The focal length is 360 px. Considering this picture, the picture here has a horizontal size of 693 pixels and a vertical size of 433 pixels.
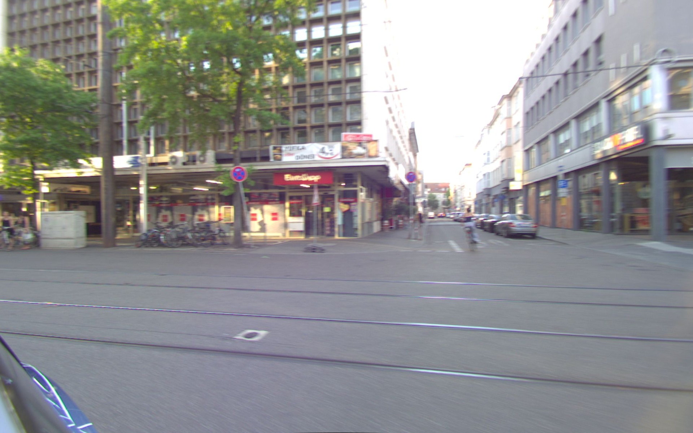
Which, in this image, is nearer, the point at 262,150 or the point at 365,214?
the point at 262,150

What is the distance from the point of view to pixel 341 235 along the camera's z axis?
1939 centimetres

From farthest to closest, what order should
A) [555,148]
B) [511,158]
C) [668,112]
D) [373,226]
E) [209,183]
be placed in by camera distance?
[511,158] → [555,148] → [373,226] → [209,183] → [668,112]

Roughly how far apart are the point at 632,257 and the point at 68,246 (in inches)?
869

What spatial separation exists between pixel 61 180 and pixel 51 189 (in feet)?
2.68

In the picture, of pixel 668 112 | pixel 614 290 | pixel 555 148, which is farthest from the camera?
pixel 555 148

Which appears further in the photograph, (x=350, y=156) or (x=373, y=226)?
(x=373, y=226)

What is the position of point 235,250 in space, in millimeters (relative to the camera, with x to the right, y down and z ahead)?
(-4236, 1367, 14470)

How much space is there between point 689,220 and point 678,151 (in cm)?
808

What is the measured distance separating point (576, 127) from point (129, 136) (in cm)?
2803

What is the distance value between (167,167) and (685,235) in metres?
25.8

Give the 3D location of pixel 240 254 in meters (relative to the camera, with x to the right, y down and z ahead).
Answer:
(-3.73, 1.41, 13.29)

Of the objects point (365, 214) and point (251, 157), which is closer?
point (251, 157)

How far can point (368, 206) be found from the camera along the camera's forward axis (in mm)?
20092

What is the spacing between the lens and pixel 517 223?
20.8 meters

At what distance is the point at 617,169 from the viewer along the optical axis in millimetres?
18603

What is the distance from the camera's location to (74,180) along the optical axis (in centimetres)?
2012

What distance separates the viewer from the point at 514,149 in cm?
4043

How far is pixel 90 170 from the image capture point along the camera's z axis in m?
19.9

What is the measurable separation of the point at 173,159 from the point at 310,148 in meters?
7.89

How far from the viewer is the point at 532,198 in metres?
34.3

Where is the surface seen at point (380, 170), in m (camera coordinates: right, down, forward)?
(1.98, -2.15, 17.83)

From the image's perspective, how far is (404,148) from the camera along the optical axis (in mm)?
40649
